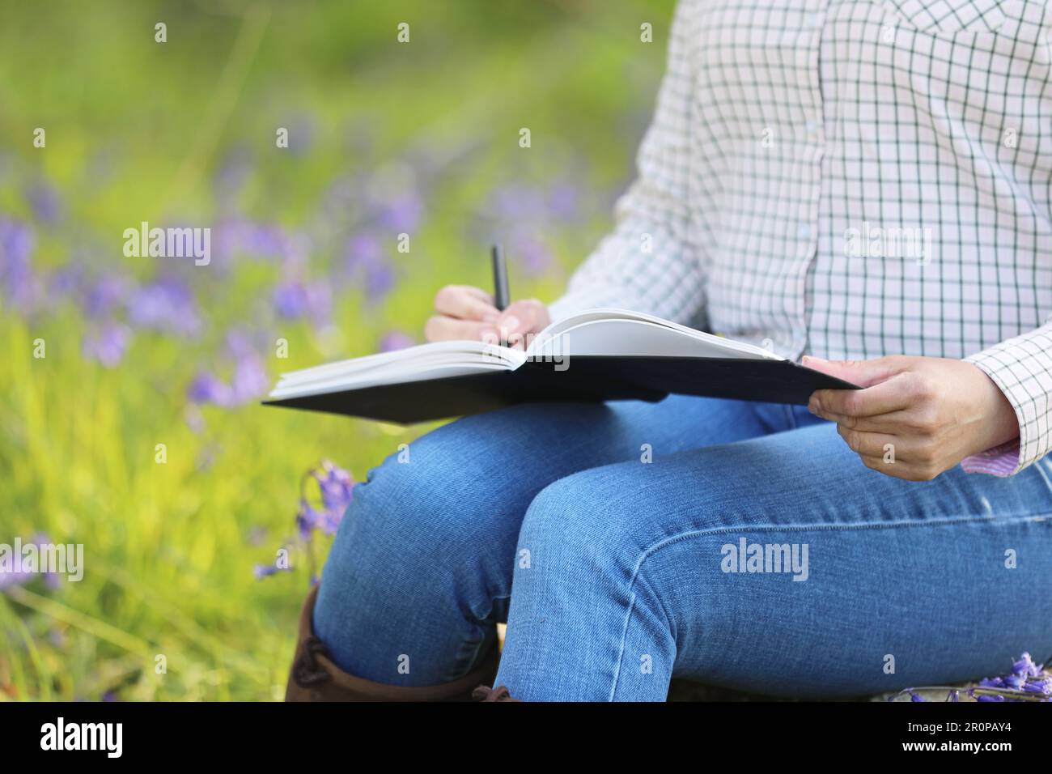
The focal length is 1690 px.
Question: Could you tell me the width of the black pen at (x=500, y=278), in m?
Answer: Approximately 0.010 metres

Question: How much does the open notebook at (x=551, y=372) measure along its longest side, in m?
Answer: Approximately 0.366 metres

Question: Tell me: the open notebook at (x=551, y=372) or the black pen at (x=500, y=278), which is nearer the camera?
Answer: The open notebook

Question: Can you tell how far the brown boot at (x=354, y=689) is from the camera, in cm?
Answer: Approximately 113.2 centimetres

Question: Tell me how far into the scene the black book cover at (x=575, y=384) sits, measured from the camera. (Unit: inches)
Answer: Approximately 44.9 inches

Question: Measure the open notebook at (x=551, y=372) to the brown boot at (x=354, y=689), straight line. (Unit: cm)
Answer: Approximately 25.5 centimetres

